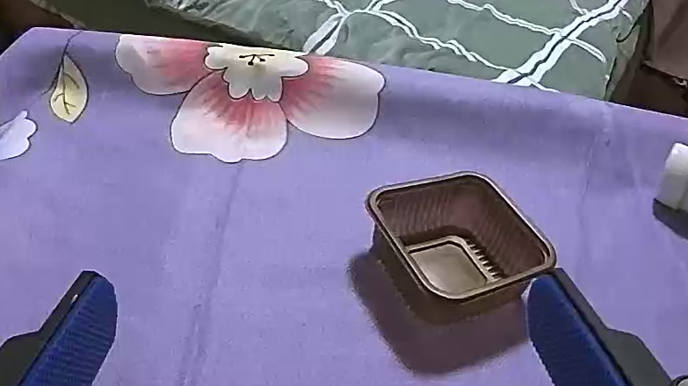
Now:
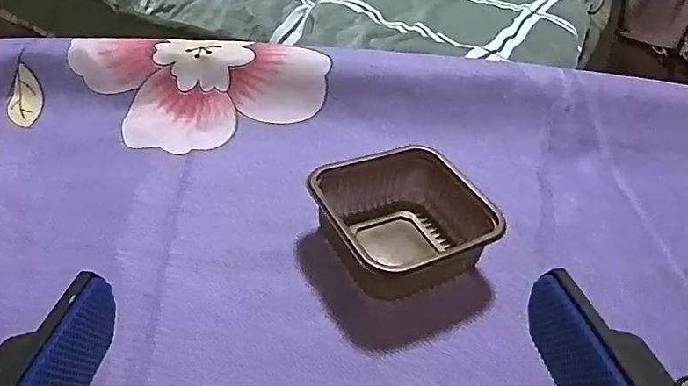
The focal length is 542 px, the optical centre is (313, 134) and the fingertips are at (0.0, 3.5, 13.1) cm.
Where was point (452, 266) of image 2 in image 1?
[501, 295]
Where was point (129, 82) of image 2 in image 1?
[178, 85]
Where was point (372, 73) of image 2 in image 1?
[424, 94]
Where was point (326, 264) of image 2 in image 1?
[378, 285]
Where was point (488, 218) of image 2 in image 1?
[538, 248]
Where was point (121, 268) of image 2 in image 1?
[168, 278]
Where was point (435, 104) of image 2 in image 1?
[481, 130]
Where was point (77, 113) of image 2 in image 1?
[122, 112]
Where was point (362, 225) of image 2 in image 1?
[413, 248]
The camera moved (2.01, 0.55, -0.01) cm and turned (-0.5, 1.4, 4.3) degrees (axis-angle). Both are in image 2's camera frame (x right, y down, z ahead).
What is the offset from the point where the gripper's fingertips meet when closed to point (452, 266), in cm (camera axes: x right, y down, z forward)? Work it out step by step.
Match in image 1: (501, 295)
Lens distortion: too large to triangulate
Estimated depth ≈ 21.2 cm
Right of the camera ≈ 5.6 cm
Down from the camera ≈ 5.4 cm
Offset = (right, down, depth) - fingertips = (5.6, 5.4, 21.2) - (0.0, 3.5, 13.1) = (5.6, 1.9, 8.1) cm
If I closed now, would that point be between the fingertips? no
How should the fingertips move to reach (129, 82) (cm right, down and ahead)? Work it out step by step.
Match in image 1: (178, 85)
Lens distortion: too large to triangulate
Estimated depth ≈ 31.6 cm
Right of the camera ≈ -11.2 cm
Down from the camera ≈ -3.2 cm
Offset = (right, down, depth) - fingertips = (-11.2, -3.2, 31.6) - (0.0, 3.5, 13.1) = (-11.2, -6.7, 18.5) cm
If I closed now, would that point be between the fingertips? no
